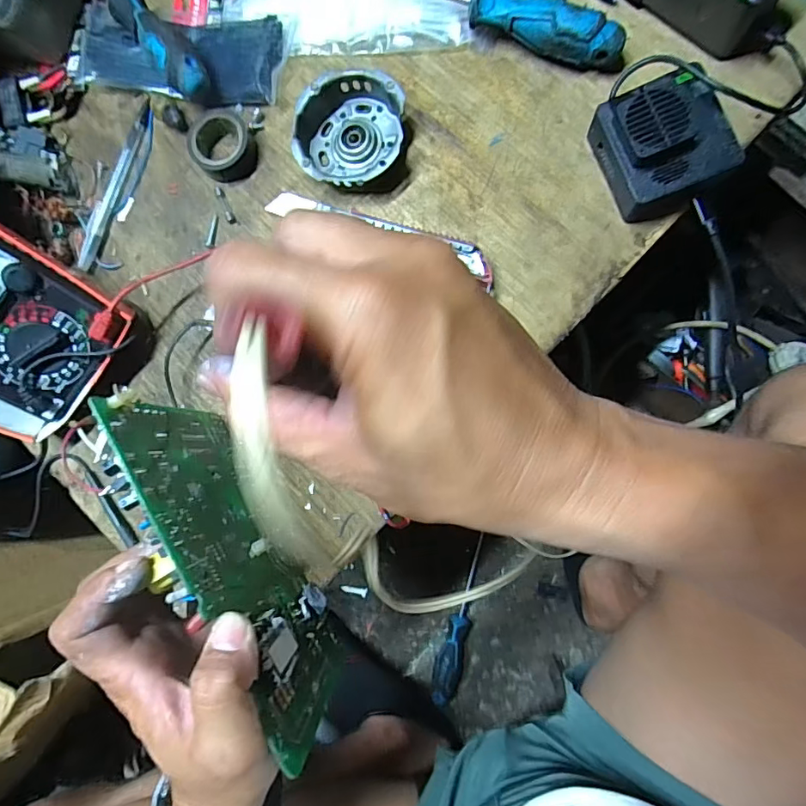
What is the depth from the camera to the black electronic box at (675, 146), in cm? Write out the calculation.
Edge pixels: (604, 175), (725, 114)
Real size parallel to the image plane ≈ 9.2 cm
Size in pixels = √((725 - 604)² + (175 - 114)²) = 136 px
Focal length ≈ 490 px
Distance = focal length × real size / size in pixels = 490 × 9.2 / 136 = 33.1 cm
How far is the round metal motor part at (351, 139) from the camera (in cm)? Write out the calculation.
Edge pixels: (351, 70), (351, 192)
Real size parallel to the image plane ≈ 9.2 cm
Size in pixels = 192 - 70 = 122 px
Distance = focal length × real size / size in pixels = 490 × 9.2 / 122 = 37.0 cm
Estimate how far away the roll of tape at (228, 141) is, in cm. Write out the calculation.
Edge pixels: (222, 109), (222, 183)
Real size parallel to the image plane ≈ 5.9 cm
Size in pixels = 183 - 109 = 74 px
Distance = focal length × real size / size in pixels = 490 × 5.9 / 74 = 39.1 cm
